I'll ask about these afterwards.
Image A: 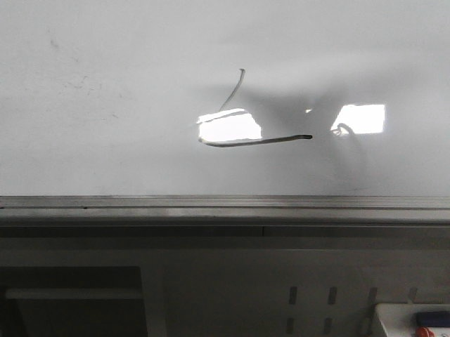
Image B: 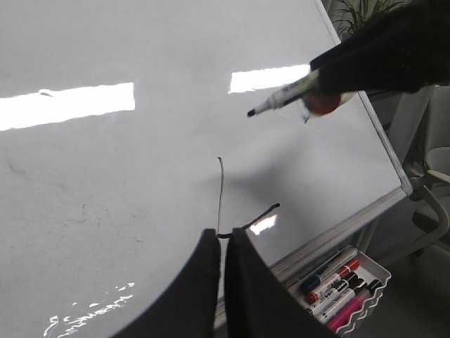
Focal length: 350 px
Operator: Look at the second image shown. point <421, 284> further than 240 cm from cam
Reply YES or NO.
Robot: NO
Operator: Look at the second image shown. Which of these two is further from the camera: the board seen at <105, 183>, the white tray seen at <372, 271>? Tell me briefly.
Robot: The white tray is further.
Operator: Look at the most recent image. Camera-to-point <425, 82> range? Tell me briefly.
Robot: Around 25.9 cm.
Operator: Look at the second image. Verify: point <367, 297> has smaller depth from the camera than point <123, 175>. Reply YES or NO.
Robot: NO
